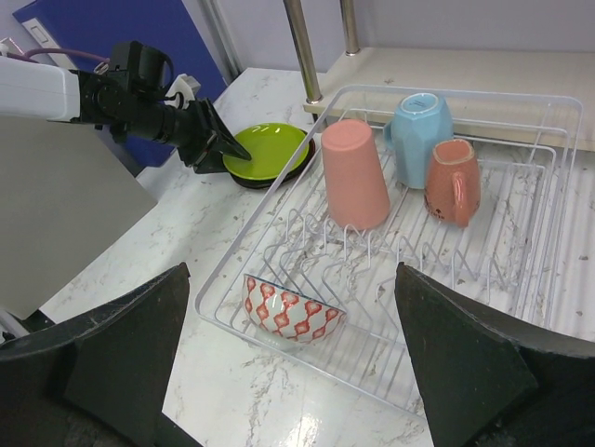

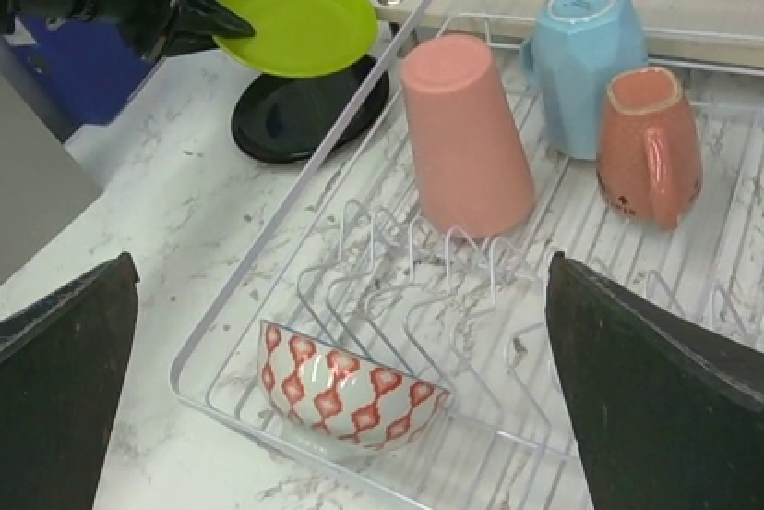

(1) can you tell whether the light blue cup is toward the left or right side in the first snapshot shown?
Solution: Right
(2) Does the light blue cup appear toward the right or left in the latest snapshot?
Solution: Right
